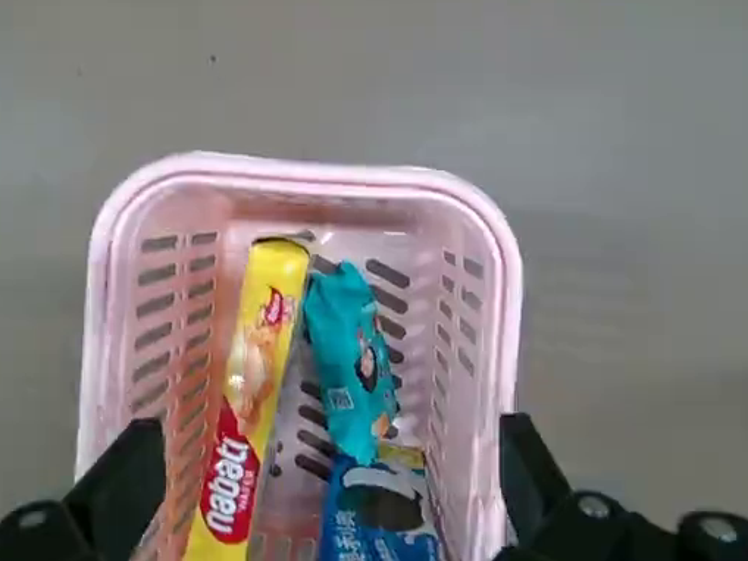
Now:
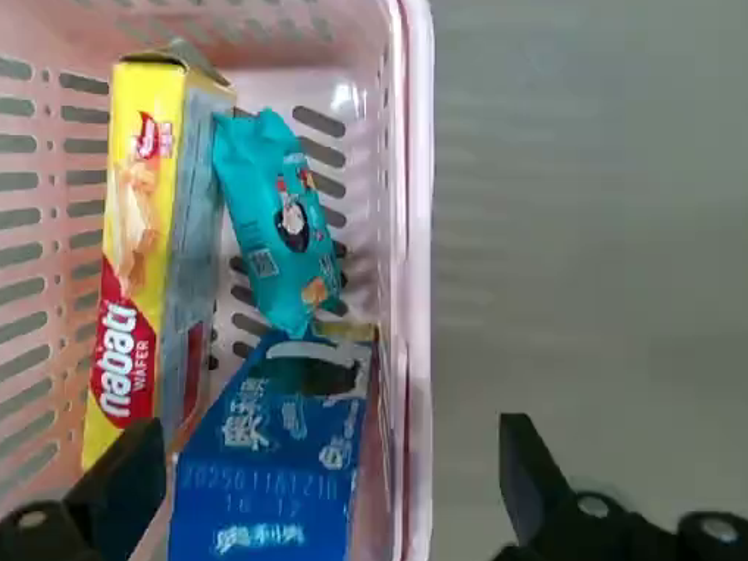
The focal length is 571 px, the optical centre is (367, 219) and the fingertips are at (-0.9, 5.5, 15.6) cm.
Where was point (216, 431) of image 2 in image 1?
out of view
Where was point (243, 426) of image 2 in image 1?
out of view
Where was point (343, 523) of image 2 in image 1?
out of view
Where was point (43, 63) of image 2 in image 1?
[184, 231]
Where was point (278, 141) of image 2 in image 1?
[357, 293]
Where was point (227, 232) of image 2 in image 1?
[302, 361]
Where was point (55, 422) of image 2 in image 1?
[160, 531]
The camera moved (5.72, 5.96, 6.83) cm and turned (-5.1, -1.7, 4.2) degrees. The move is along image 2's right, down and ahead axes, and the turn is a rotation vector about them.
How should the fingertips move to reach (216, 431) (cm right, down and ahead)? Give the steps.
Same point in image 1: out of view, so can't triangulate
Estimated depth ≈ 20.1 cm
Right of the camera = (x − centre x) × depth / focal length = (216 − 367) × 20.1 / 571 = -5.3 cm
Down from the camera = (y − centre y) × depth / focal length = (431 − 219) × 20.1 / 571 = 7.5 cm
From the fingertips = (right, down, depth) − fingertips = (-5.3, 7.5, 20.1) − (-0.9, 5.5, 15.6) = (-4.4, 2.0, 4.5) cm
Between the fingers? no
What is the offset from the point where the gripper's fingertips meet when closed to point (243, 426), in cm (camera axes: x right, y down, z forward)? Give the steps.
Same point in image 1: out of view, so can't triangulate
Estimated depth ≈ 20.4 cm
Right of the camera = (x − centre x) × depth / focal length = (243 − 367) × 20.4 / 571 = -4.4 cm
Down from the camera = (y − centre y) × depth / focal length = (426 − 219) × 20.4 / 571 = 7.4 cm
From the fingertips = (right, down, depth) − fingertips = (-4.4, 7.4, 20.4) − (-0.9, 5.5, 15.6) = (-3.5, 1.9, 4.8) cm
Between the fingers? no
